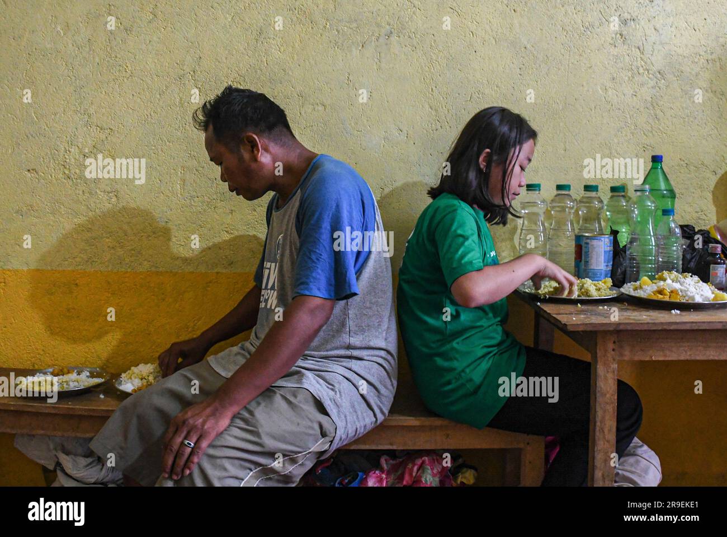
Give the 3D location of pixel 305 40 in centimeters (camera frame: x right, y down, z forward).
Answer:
(-23, -89, 237)

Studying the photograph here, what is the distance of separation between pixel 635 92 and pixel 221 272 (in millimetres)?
1806

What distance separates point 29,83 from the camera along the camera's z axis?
7.93 feet

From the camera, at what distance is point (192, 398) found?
188cm

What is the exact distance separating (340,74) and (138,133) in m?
0.83

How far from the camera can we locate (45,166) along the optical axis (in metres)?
2.44

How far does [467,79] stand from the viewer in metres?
2.39

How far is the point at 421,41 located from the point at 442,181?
2.21 ft

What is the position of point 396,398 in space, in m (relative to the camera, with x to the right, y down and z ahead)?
(0.12, 0.45, 2.13)

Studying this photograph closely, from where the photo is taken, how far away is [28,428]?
6.93 feet

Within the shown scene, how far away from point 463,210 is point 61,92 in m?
1.68

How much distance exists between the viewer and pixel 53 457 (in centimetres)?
224

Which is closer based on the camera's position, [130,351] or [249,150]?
[249,150]

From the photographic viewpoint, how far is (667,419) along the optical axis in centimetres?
252

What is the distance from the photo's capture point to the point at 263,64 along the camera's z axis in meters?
2.37

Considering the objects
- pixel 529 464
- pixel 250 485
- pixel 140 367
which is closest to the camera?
pixel 250 485

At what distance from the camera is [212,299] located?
2.46 meters

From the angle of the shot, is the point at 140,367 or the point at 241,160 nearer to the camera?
the point at 241,160

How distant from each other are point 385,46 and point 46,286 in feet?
5.47

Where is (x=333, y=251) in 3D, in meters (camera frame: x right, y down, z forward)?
(-0.09, -0.05, 1.71)

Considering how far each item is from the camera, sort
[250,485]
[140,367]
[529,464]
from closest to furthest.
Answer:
1. [250,485]
2. [529,464]
3. [140,367]

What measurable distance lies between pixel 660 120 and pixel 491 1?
2.70 ft

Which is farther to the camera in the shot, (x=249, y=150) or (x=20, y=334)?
(x=20, y=334)
